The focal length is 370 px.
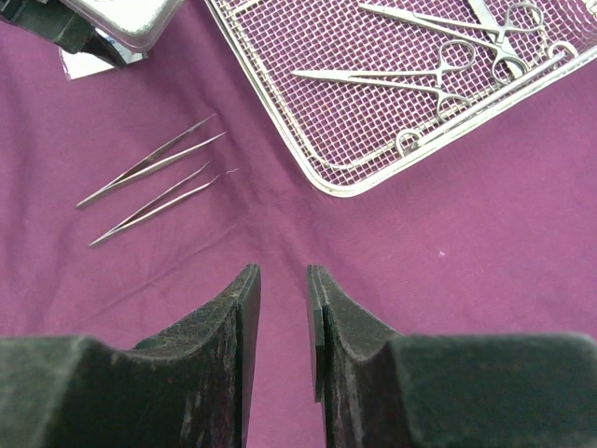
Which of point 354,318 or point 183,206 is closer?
point 354,318

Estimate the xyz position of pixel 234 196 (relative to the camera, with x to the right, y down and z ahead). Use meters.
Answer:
(-0.051, -0.023, 0.285)

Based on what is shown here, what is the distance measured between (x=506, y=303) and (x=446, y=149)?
0.419 feet

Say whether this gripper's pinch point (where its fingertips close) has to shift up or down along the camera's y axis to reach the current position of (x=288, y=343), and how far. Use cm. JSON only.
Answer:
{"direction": "down", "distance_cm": 7.2}

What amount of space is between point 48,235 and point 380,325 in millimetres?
296

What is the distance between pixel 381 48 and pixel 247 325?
26.3 cm

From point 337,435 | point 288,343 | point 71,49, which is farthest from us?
point 288,343

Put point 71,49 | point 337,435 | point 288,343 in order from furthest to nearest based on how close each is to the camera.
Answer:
point 288,343 > point 71,49 > point 337,435

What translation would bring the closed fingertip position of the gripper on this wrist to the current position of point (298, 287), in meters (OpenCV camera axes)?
(0.005, 0.030, 0.133)

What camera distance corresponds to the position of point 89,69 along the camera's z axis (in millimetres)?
291

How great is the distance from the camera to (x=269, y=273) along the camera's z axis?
28.4cm

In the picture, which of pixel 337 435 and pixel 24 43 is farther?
pixel 24 43

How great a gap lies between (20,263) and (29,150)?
9.0 centimetres

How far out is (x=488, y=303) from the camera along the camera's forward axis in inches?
11.07

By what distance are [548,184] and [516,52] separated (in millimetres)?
107

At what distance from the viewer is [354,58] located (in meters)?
0.29

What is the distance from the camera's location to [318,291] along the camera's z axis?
4.34 inches

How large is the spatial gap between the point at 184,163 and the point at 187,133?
0.96 inches

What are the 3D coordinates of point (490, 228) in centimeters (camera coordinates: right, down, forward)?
(14.8, 0.2, 28.4)

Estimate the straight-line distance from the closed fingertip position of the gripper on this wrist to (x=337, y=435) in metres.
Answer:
0.08

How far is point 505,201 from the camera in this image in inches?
11.21

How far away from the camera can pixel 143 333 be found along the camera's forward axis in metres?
0.28

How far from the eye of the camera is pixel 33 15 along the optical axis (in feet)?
0.59

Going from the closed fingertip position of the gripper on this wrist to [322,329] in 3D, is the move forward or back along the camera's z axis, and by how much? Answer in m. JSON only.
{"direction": "back", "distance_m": 0.058}

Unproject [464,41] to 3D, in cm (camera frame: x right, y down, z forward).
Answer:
(12.7, -14.3, 28.2)

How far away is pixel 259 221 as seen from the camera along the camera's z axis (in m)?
0.28
